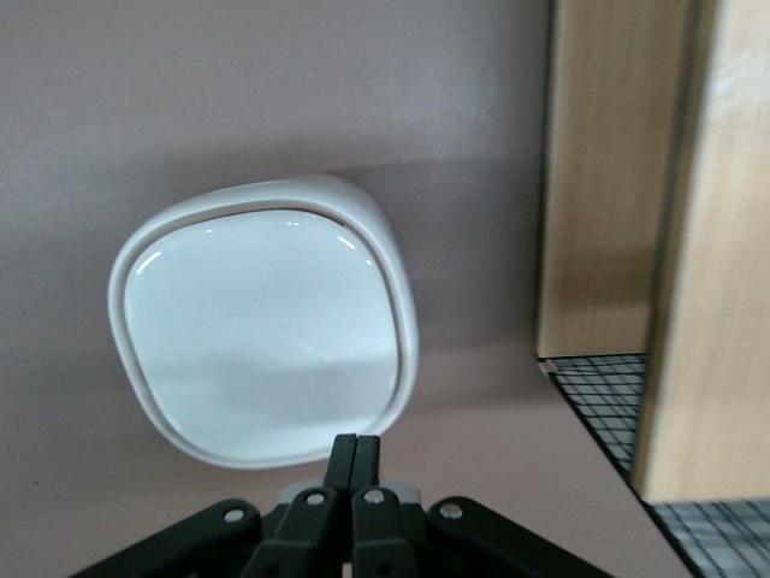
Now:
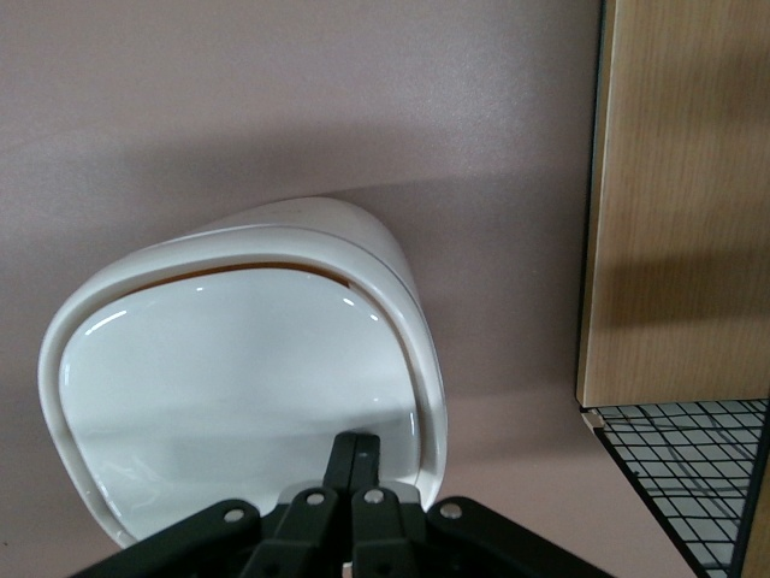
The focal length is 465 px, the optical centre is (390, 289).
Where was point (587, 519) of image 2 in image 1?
[547, 461]
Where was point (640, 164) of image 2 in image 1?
[583, 150]
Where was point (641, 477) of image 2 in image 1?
[587, 411]
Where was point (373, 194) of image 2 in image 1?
[363, 173]
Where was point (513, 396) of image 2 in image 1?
[481, 350]
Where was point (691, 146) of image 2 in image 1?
[624, 136]
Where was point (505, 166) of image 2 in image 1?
[474, 151]
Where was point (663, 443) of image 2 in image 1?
[604, 383]
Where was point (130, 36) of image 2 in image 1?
[161, 37]
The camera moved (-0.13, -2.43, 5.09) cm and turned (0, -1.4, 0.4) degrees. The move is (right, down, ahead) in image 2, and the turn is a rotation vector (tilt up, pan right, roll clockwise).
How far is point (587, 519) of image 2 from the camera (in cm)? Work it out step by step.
Same point in image 1: (547, 461)
Lens distortion: small
With the camera's turn undone = (547, 461) rotated by (0, 1.4, -0.4) degrees = (561, 461)
Shift in y = 461 - 519 = -58 px
Pixels from centre = 461 - 289 = 172 px
Depth = (focal length * move down - pixels from centre * move ahead) / shift = (465 * (-2.43) - 172 * 5.09) / (-58) = (-1129.95 - 875.48) / (-58) = -2005.43 / (-58) = 34.6 cm
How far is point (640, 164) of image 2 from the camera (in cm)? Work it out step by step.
Same point in image 1: (583, 150)
Lens distortion: small
With the camera's turn undone = (583, 150) rotated by (0, 1.4, -0.4) degrees = (595, 147)
Shift in x = 595 - 640 = -45 px
Pixels from centre = 595 - 390 = 205 px
Depth = (focal length * move right - pixels from centre * move ahead) / shift = (465 * (-0.13) - 205 * 5.09) / (-45) = (-60.45 - 1043.45) / (-45) = -1103.9 / (-45) = 24.5 cm
